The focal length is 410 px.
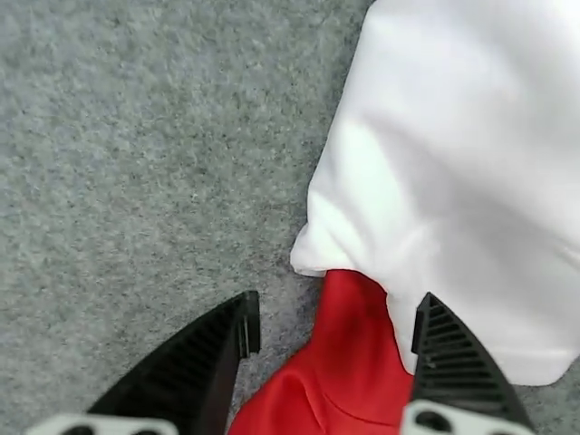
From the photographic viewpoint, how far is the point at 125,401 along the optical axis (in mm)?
79

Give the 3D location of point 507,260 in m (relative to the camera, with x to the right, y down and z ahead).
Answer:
(0.070, 0.015, 0.128)

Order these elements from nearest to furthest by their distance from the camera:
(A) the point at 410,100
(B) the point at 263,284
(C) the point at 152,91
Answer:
(A) the point at 410,100, (C) the point at 152,91, (B) the point at 263,284

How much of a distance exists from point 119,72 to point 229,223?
7.0 cm

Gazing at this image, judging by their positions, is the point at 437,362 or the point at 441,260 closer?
the point at 437,362

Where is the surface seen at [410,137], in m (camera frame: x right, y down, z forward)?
(0.038, -0.022, 0.121)

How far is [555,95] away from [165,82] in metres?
0.123

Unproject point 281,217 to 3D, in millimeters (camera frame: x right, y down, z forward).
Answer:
(0, 2, 169)

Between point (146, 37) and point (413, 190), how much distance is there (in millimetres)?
107

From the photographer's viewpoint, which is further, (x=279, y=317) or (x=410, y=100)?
(x=279, y=317)

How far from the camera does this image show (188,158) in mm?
161

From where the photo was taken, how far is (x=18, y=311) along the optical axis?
18.0 cm

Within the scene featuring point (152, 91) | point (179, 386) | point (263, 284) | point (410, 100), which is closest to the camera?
point (179, 386)

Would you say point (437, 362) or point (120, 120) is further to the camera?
point (120, 120)

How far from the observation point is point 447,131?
0.383 feet

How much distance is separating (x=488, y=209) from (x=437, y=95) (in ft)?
0.121

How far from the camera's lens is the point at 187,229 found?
170 mm

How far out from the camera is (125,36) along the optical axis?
14.8cm

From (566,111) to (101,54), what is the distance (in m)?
0.148

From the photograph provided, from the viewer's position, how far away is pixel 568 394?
205mm

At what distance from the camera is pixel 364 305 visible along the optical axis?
0.148 m

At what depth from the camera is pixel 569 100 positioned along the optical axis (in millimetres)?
103
